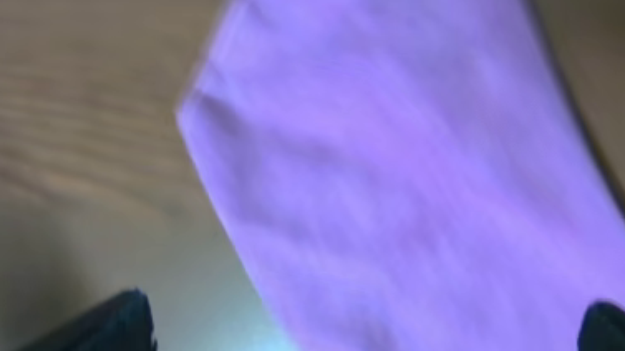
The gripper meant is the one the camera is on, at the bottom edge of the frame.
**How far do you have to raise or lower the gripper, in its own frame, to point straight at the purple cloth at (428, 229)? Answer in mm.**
down by 98

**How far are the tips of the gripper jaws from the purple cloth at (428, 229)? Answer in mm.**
210

